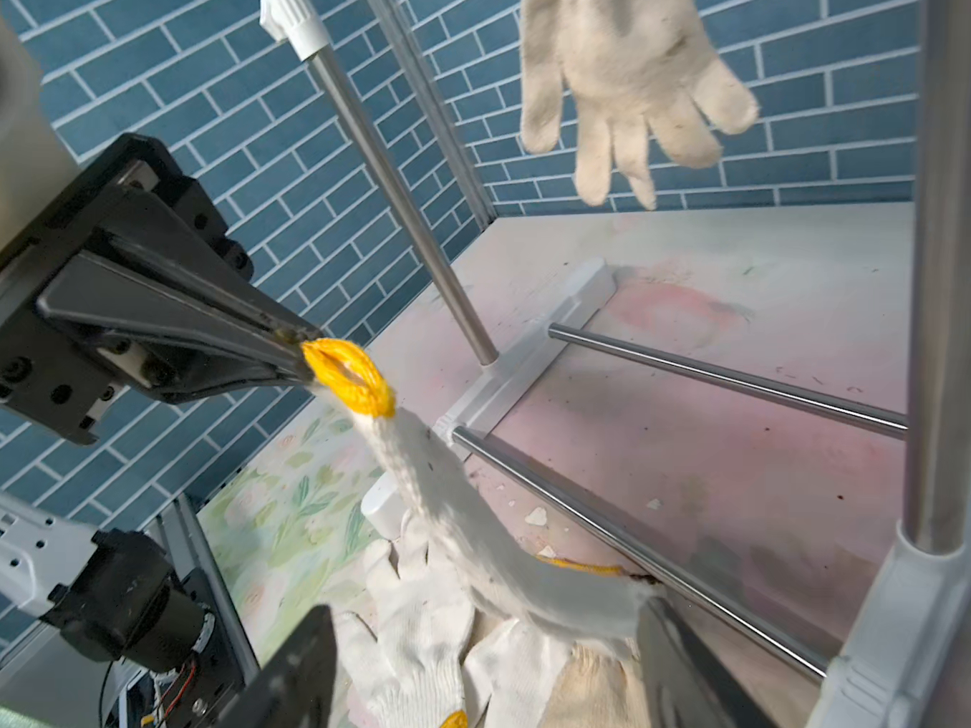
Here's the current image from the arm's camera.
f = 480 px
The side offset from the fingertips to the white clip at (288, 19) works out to 13.7cm left.
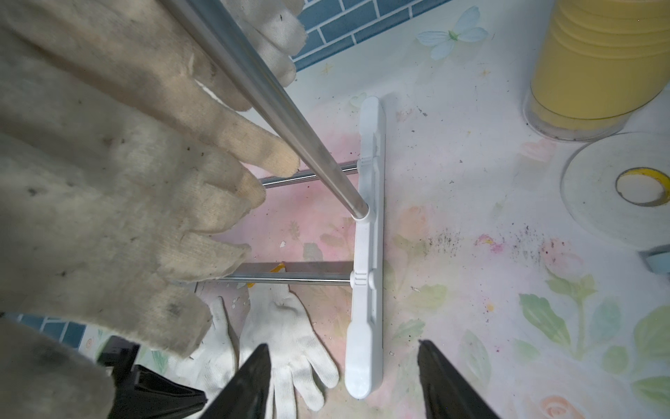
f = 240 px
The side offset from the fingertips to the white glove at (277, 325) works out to 9.1cm left.
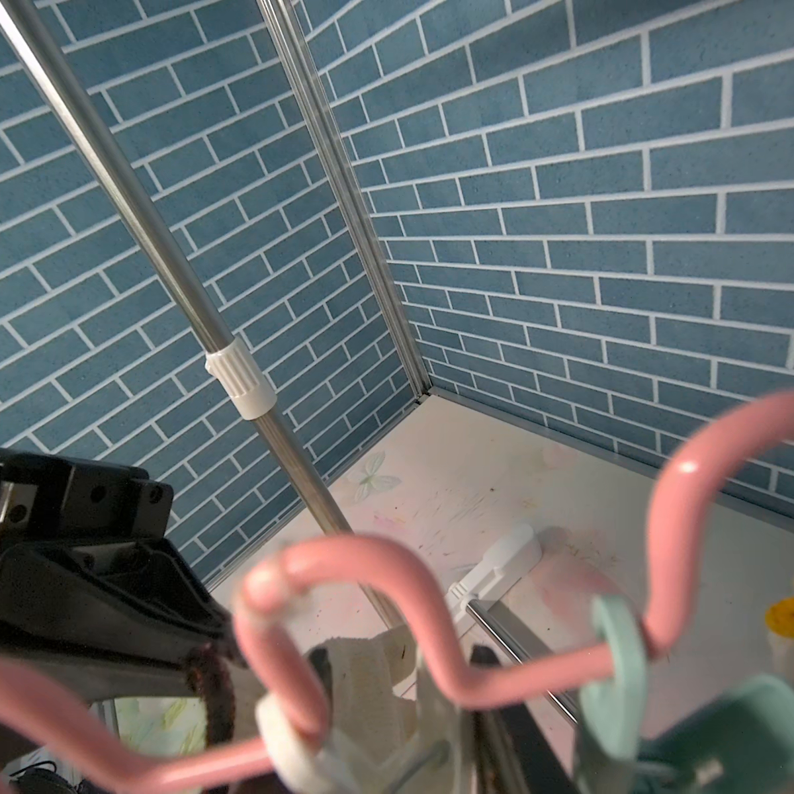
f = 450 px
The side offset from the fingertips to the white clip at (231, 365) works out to 10.8cm left.
